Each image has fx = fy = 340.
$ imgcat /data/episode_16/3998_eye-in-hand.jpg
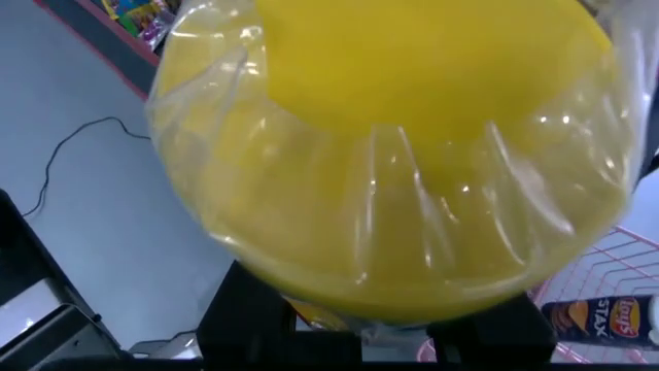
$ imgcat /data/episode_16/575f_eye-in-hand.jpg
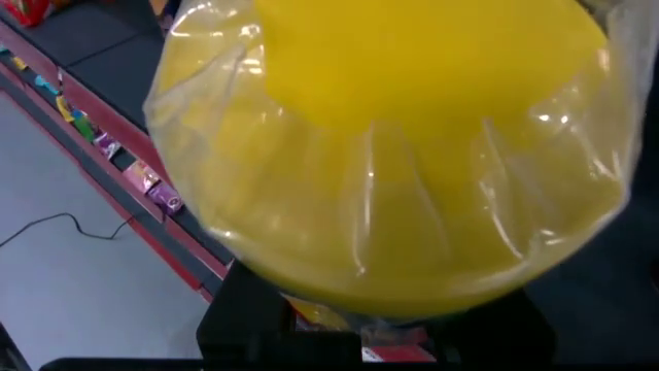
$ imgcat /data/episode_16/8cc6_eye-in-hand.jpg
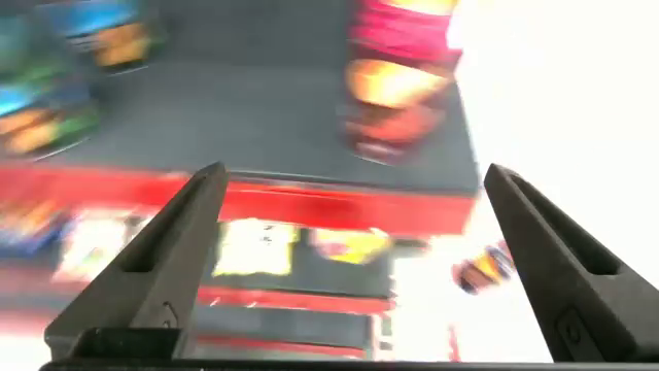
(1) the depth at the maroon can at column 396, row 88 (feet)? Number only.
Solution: 0.7
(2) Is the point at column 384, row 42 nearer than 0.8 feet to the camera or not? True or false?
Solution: true
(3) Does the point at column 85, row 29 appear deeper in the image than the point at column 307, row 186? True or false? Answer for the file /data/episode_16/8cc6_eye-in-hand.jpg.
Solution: true
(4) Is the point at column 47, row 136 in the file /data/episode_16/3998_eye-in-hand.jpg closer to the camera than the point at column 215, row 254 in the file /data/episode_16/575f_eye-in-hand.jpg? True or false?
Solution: false
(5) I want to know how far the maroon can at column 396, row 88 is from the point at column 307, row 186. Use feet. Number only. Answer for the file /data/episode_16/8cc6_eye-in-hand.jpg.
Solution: 0.3
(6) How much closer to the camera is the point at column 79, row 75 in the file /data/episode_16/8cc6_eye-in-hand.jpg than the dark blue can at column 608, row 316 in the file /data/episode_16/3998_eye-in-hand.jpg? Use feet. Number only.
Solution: 0.4
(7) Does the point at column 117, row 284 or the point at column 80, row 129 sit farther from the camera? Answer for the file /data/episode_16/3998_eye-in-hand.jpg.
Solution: point at column 80, row 129
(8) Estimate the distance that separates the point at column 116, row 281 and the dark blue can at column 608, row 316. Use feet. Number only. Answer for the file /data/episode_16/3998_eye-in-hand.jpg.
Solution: 4.8
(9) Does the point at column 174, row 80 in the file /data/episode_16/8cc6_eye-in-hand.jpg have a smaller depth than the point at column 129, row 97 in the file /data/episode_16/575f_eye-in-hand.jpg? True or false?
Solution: true
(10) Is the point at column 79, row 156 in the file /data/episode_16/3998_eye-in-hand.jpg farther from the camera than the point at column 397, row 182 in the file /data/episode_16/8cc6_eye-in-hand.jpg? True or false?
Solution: true
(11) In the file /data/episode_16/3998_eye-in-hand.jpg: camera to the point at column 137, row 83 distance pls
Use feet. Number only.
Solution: 5.0
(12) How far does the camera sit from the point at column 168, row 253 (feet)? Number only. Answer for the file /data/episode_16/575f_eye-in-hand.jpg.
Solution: 4.0
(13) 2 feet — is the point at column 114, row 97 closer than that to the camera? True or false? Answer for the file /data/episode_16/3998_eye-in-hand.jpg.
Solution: false
